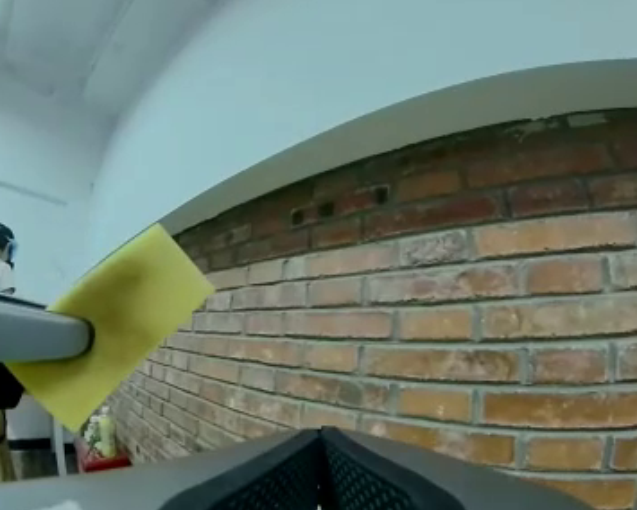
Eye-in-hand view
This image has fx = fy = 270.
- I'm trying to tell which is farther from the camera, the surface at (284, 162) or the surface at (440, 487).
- the surface at (284, 162)
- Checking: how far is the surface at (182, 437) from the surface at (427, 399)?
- about 28.5 inches
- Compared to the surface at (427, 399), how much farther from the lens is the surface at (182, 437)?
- about 12.0 inches
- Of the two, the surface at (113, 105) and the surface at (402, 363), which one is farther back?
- the surface at (113, 105)
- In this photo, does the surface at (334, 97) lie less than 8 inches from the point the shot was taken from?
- no
